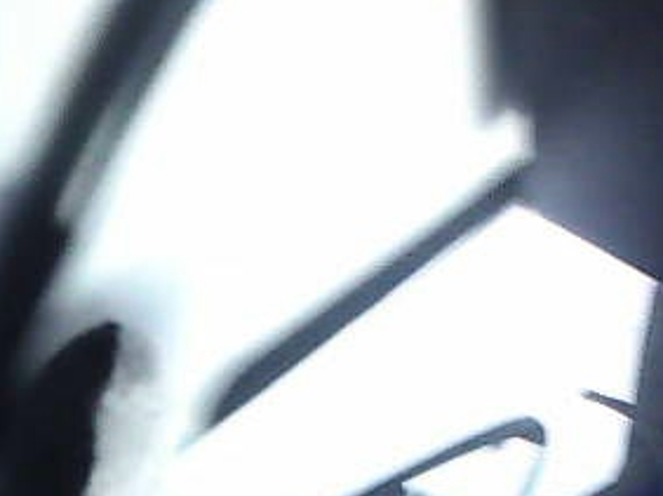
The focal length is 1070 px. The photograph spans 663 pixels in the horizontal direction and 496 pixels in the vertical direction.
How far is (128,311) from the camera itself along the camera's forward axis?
12.6cm

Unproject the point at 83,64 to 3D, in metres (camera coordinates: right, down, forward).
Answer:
(-0.023, -0.017, 0.097)

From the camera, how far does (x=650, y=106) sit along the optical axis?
0.131 meters

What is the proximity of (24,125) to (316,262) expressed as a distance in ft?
0.220

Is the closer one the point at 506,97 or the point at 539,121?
the point at 539,121

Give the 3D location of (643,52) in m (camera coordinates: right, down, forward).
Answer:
(0.033, -0.021, 0.124)

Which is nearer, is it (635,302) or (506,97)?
(506,97)

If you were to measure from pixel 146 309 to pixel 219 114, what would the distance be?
0.027m

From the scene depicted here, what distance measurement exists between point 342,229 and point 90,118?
0.062 meters

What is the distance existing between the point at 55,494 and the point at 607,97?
8.2 centimetres

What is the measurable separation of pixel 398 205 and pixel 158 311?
0.049 metres

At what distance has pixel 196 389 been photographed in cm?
15.2

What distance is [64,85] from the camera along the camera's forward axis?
0.097 metres

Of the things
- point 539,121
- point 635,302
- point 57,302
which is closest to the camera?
point 57,302

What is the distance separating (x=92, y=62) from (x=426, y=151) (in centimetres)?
7.4

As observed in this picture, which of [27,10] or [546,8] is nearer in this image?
[27,10]

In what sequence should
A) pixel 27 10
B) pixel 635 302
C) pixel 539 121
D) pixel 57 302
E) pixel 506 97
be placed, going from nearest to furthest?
pixel 27 10, pixel 57 302, pixel 539 121, pixel 506 97, pixel 635 302

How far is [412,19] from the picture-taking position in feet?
0.447

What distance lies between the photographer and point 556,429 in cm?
31.7

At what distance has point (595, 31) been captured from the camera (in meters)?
0.127

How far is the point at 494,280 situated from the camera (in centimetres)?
22.0

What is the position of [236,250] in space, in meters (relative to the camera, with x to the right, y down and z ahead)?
(-0.012, 0.000, 0.138)

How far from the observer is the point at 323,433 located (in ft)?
0.653
